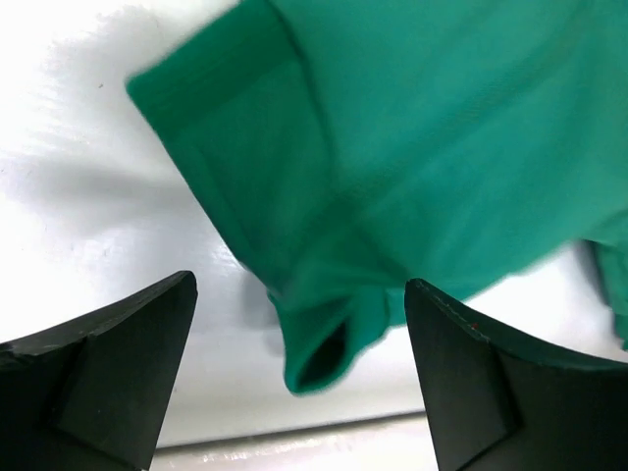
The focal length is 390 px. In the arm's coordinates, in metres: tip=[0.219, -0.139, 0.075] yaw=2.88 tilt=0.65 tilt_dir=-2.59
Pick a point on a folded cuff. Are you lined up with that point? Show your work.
Folded cuff: pixel (319, 358)
Going straight down, the gripper lands at: (254, 234)
Offset right in the image ≈ 0.026 m
Offset up in the image ≈ -0.073 m
Image right, in the arm's axes = (cos(yaw), sin(yaw)) = (cos(2.88), sin(2.88)) = (-0.966, 0.259)
Image up, in the arm's axes = (-sin(yaw), cos(yaw)) = (-0.259, -0.966)
Move = offset right × image right + offset up × image up = 0.026 × (-0.966, 0.259) + (-0.073) × (-0.259, -0.966) = (-0.006, 0.077) m
Goal = tip + move = (0.219, -0.139) + (-0.006, 0.077) = (0.213, -0.062) m
Length of the move = √((-0.006)² + 0.077²) = 0.077 m
Lined up (within 0.02 m)? 0.077 ≥ 0.02, so no
